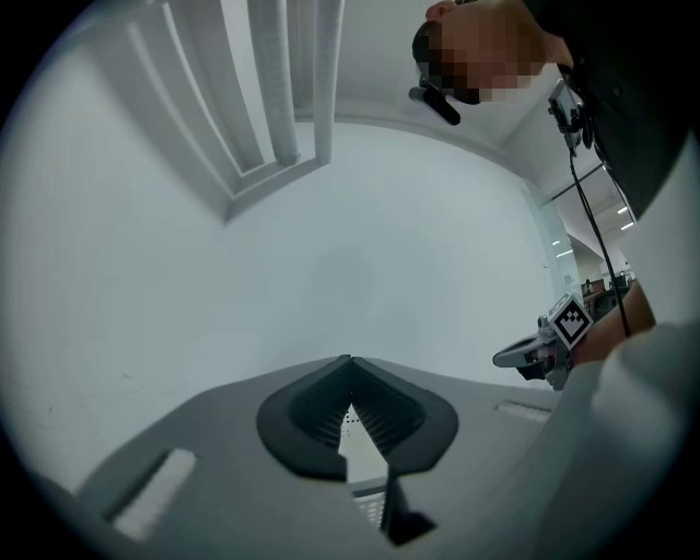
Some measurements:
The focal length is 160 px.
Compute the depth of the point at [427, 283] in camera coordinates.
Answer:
about 0.752 m
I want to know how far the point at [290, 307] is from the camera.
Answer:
about 0.667 m
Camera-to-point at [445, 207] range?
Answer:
about 0.883 m
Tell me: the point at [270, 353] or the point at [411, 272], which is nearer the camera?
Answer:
the point at [270, 353]
